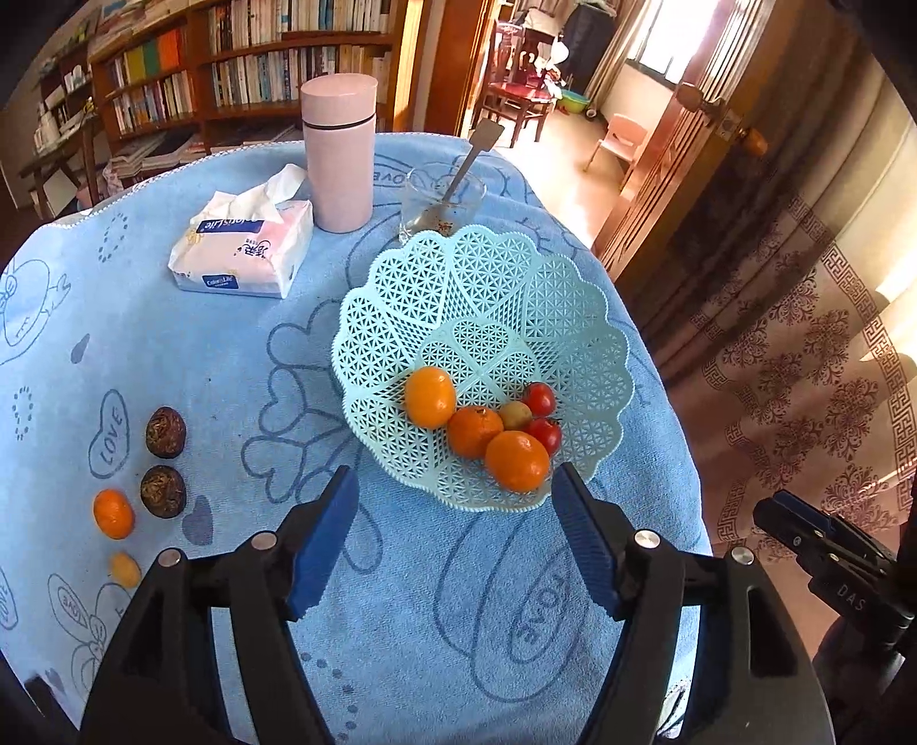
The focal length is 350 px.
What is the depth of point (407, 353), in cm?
27.5
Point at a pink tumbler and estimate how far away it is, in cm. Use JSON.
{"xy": [339, 104], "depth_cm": 19.9}
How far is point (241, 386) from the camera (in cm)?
24.2
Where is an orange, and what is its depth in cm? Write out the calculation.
Position in the image: (517, 459)
Edges: (494, 437), (540, 484)
Span in the image = √((540 - 494)² + (484 - 437)²) = 66 px
Physical span ≈ 4.2 cm
Distance = focal length · physical span / span in the image = 350 · 4.2 / 66 = 22.3 cm
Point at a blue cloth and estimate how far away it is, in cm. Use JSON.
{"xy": [453, 627], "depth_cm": 19.8}
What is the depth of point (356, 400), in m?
0.22
